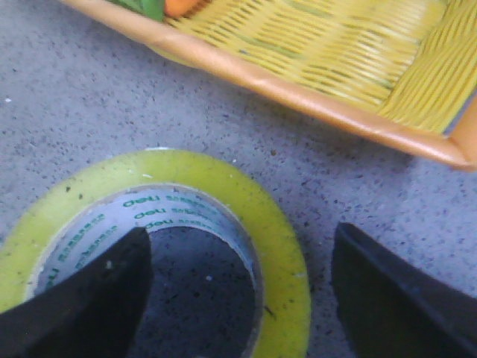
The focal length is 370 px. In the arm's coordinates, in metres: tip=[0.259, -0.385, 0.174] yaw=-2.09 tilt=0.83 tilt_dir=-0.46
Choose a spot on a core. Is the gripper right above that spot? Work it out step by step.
Core: at (71, 249)
Going straight down, the gripper lands at: (240, 292)
Error right in the image ~ -0.061 m
Error up in the image ~ 0.009 m
Image right, in the arm's axes = (cos(yaw), sin(yaw)) = (cos(-2.09), sin(-2.09)) = (-0.496, -0.868)
Image up, in the arm's axes = (-sin(yaw), cos(yaw)) = (0.868, -0.496)
Move = error right * image right + error up * image up = -0.061 * (-0.496, -0.868) + 0.009 * (0.868, -0.496) = (0.038, 0.048) m
Target = tip + move = (0.259, -0.385) + (0.038, 0.048) = (0.297, -0.337) m
Distance to move = sqrt(0.038**2 + 0.048**2) = 0.061 m
Lined up (within 0.02 m)? 0.061 >= 0.02, so no
